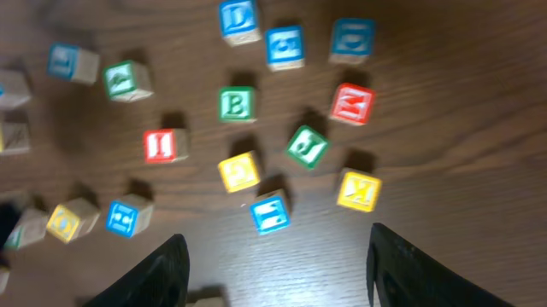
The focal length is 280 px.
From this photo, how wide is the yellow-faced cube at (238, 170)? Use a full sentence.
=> The yellow-faced cube at (238, 170) has a width of 1.3 in.
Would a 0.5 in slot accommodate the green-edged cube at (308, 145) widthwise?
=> no
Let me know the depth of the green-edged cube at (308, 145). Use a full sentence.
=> Relative to the camera, the green-edged cube at (308, 145) sits at a depth of 9.7 in.
